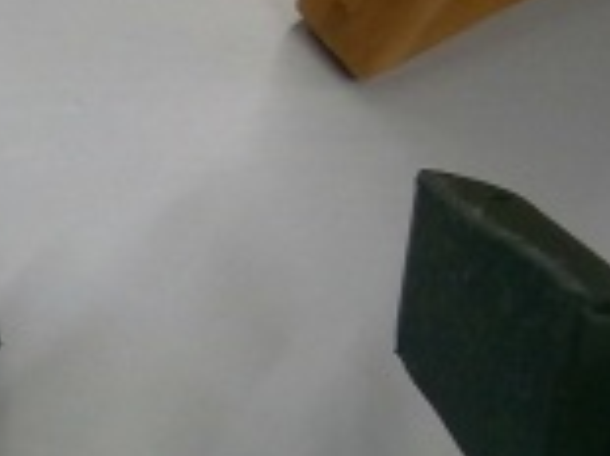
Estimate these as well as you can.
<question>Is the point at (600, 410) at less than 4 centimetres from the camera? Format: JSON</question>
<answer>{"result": false}</answer>
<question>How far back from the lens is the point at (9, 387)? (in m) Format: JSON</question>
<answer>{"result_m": 0.111}</answer>
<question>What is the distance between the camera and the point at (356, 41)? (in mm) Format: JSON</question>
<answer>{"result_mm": 162}</answer>
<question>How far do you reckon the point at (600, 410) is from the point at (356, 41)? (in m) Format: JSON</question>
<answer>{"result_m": 0.099}</answer>
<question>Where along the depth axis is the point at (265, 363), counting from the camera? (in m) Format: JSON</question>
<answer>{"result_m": 0.129}</answer>
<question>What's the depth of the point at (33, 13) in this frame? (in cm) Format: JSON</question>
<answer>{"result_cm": 14.6}</answer>
